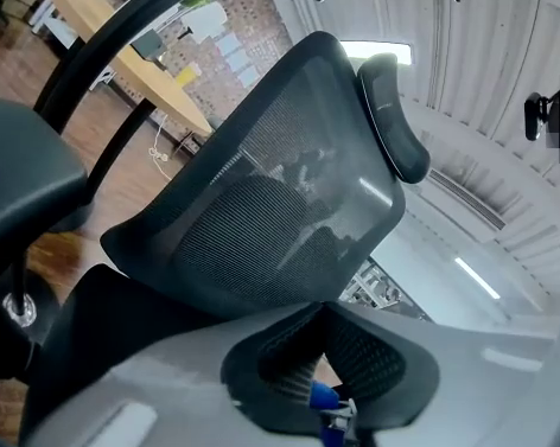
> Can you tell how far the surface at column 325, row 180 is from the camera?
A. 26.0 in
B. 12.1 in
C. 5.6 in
B. 12.1 in
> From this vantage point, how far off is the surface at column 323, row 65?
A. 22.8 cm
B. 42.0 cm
A. 22.8 cm
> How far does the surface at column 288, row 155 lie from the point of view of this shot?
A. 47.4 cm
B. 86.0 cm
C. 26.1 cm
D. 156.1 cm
C. 26.1 cm
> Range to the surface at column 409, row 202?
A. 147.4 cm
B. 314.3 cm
B. 314.3 cm
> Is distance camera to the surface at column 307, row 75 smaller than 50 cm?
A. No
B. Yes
B. Yes
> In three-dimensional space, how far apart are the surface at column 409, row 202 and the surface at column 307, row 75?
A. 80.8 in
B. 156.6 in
B. 156.6 in
